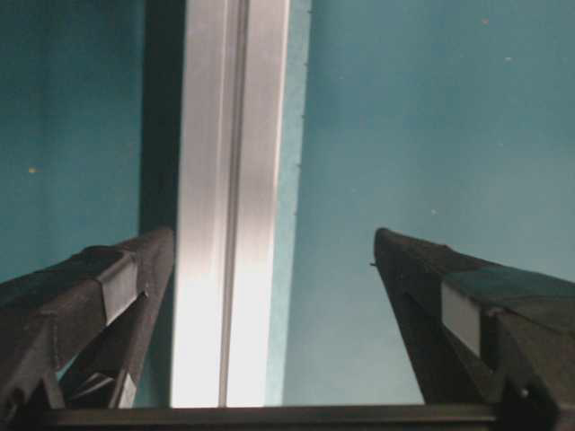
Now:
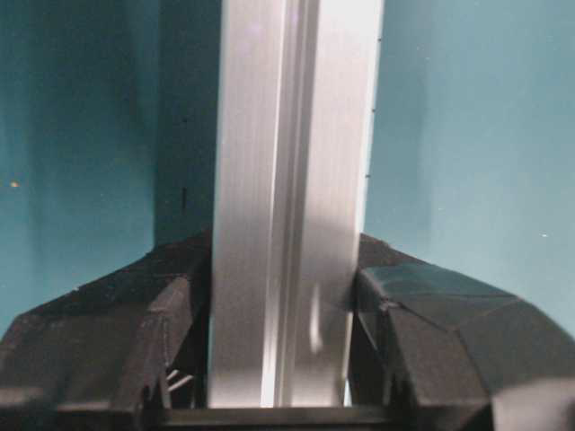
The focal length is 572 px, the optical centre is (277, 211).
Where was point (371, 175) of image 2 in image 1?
[301, 165]
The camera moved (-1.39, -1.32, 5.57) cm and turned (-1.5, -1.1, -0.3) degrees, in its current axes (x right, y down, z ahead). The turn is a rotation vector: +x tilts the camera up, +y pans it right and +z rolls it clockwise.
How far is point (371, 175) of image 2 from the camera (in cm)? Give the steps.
Same point in image 1: (301, 165)
Lens distortion: small
Corrected for the turn = (301, 165) rotated by (1.5, 1.1, 0.3) degrees = (312, 150)
Parallax in x = 312 - 371 = -59 px
Pixels from centre = 312 - 277 = 35 px
Depth = (focal length * move right - pixels from centre * move ahead) / parallax = (572 * (-1.39) - 35 * 5.57) / (-59) = (-795.08 - 194.95) / (-59) = -990.03 / (-59) = 16.8 cm
